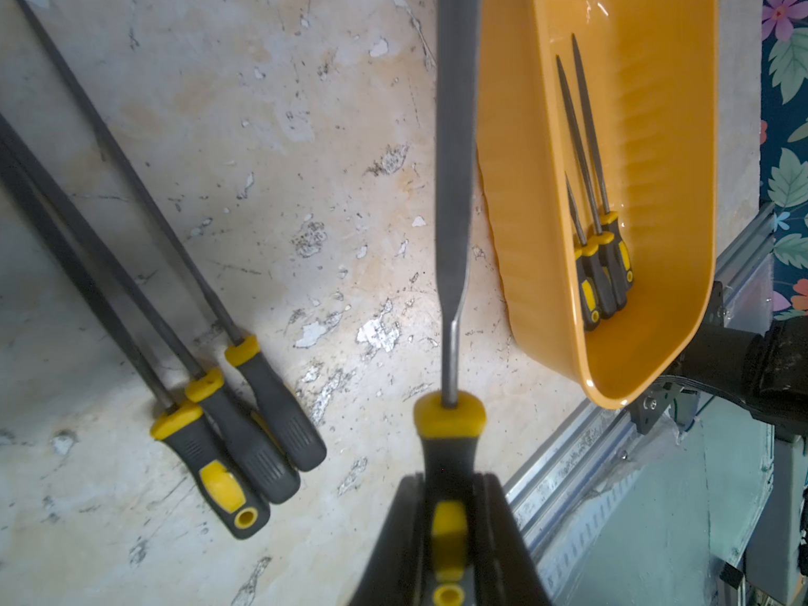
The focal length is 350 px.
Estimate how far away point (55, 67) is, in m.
0.109
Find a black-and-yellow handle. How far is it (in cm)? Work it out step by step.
Location: (181, 427)
Edges: (168, 412), (262, 527)
Size in pixels = √((262 - 168)² + (527 - 412)²) = 149 px
Real size ≈ 5.9 cm
Depth = focal length × real size / size in pixels = 350 × 5.9 / 149 = 13.9 cm
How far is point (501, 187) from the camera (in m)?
0.192
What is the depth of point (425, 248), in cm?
19.4
